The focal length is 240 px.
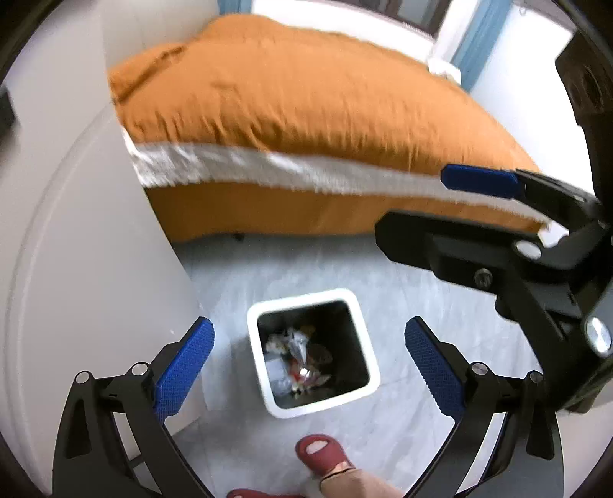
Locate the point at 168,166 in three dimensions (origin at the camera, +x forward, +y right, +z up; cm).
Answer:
(37.4, -26.4, 16.7)

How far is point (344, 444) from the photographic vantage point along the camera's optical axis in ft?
1.713

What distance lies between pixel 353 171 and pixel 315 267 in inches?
15.33

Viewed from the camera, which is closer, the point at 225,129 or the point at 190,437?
the point at 225,129

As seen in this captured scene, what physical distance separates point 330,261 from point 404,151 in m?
0.468

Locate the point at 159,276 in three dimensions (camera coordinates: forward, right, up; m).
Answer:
(0.324, -0.233, -0.035)

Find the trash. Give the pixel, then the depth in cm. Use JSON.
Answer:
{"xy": [295, 356], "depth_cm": 57.7}

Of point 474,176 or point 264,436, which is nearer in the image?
point 474,176

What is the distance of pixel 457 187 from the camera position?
0.442 feet

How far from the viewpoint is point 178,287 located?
42.4cm

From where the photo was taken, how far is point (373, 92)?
498 mm

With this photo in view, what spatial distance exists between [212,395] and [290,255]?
520 mm

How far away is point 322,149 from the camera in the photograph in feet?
1.443

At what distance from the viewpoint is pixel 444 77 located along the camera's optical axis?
3.946 feet

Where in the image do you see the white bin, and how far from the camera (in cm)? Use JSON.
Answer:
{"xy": [366, 349], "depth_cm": 39.9}

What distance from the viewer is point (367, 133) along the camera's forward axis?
42.9 centimetres

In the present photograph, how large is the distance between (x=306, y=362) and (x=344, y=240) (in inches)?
18.69

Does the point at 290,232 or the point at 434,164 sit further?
the point at 290,232

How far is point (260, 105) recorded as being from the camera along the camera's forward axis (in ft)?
1.214
